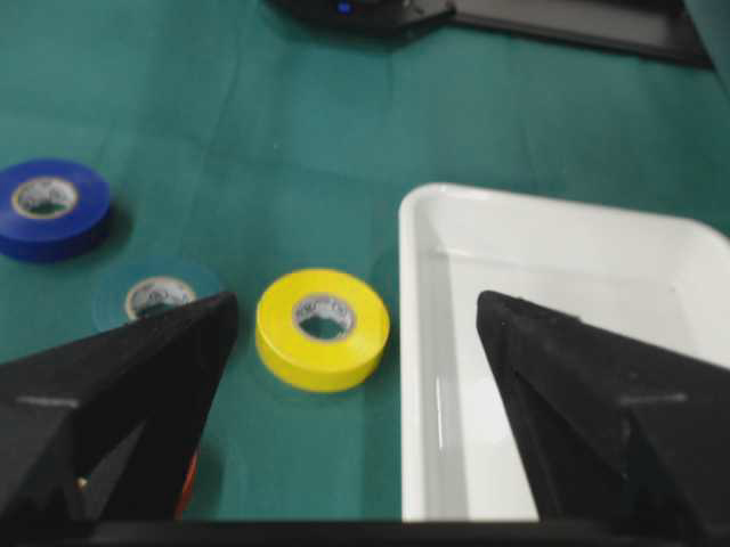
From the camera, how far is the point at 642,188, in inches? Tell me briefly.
The camera sees the point at 642,188 at a depth of 23 in.
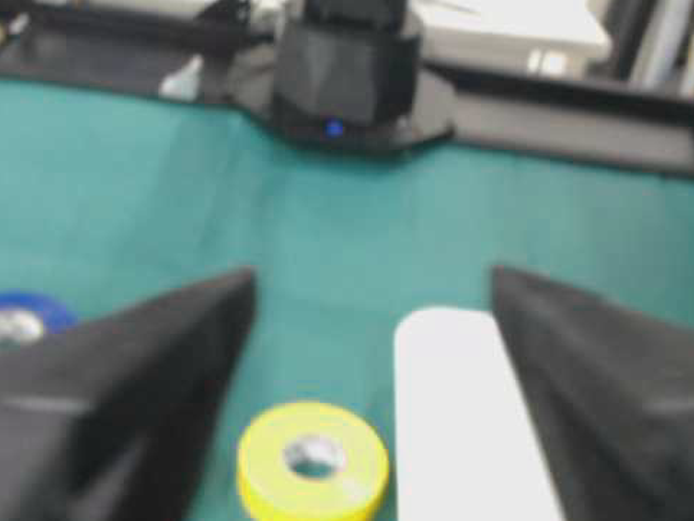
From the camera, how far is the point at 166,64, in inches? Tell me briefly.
The camera sees the point at 166,64 at a depth of 35 in.
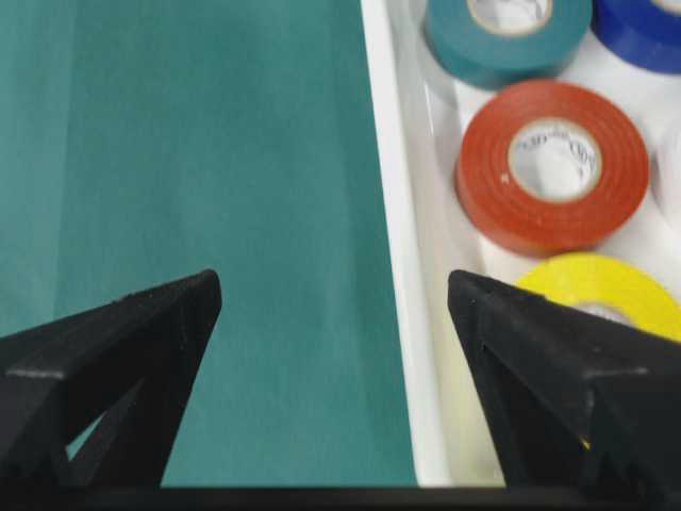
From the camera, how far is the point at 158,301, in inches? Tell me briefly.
The camera sees the point at 158,301 at a depth of 5 in.
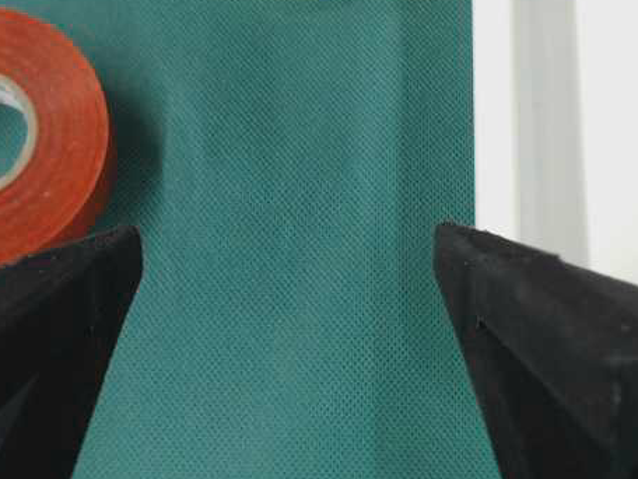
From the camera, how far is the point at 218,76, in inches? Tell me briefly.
The camera sees the point at 218,76 at a depth of 10 in.
